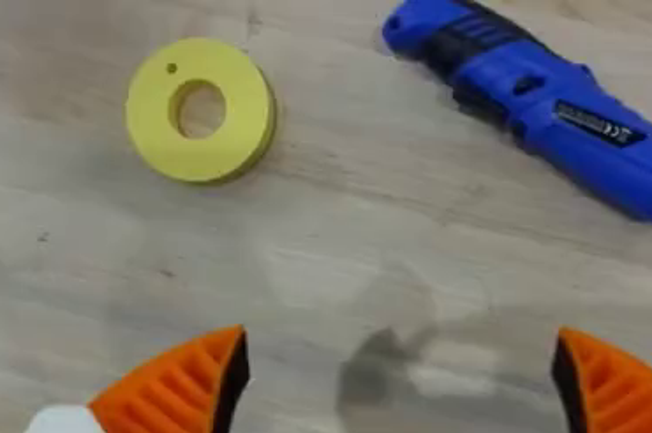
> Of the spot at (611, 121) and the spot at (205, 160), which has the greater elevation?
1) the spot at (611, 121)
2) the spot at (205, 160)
1)
